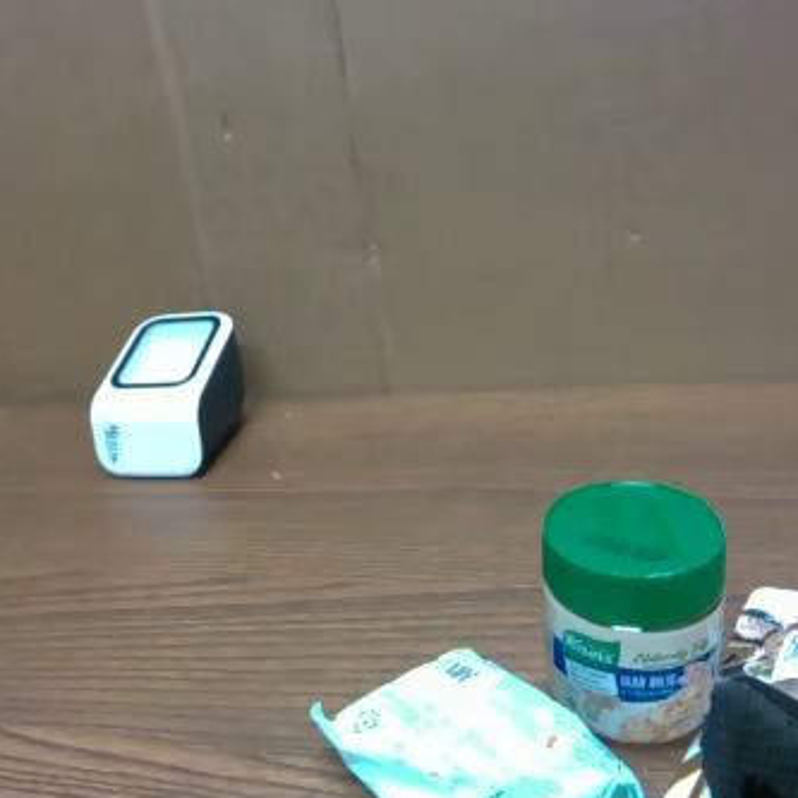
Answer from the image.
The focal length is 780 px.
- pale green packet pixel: (480,756)
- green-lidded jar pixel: (633,607)
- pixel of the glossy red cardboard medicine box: No glossy red cardboard medicine box visible.
